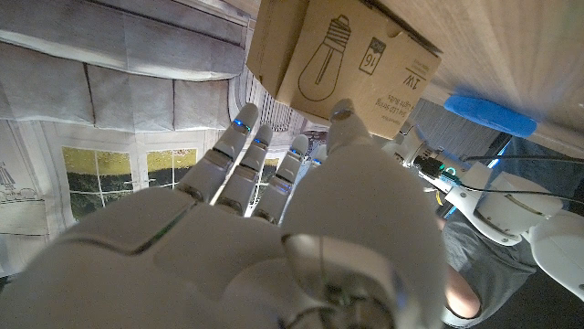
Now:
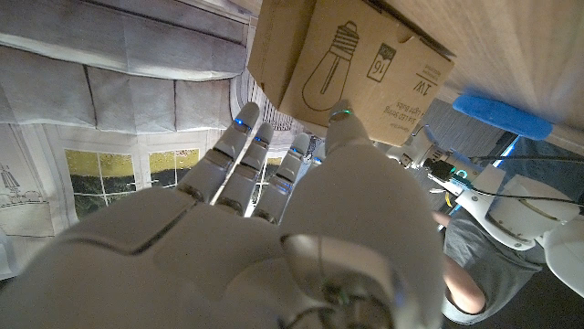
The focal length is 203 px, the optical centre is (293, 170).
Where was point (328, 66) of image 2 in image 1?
[323, 57]
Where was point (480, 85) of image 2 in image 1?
[467, 83]
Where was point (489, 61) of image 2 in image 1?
[472, 56]
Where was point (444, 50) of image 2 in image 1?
[432, 46]
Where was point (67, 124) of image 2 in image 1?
[65, 122]
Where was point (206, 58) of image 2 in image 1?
[205, 59]
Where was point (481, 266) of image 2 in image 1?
[476, 269]
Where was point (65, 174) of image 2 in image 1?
[61, 171]
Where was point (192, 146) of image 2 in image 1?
[190, 146]
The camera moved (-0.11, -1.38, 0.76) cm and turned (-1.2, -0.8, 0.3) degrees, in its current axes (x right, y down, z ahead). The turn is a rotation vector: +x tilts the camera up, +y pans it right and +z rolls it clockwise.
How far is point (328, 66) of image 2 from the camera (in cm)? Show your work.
Same point in image 1: (323, 57)
Lens distortion: small, but non-square pixels can throw off triangulation
Depth ≈ 14.3 cm
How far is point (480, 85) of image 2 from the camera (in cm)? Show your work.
Same point in image 1: (467, 83)
Lens distortion: small, but non-square pixels can throw off triangulation
Depth ≈ 23.9 cm
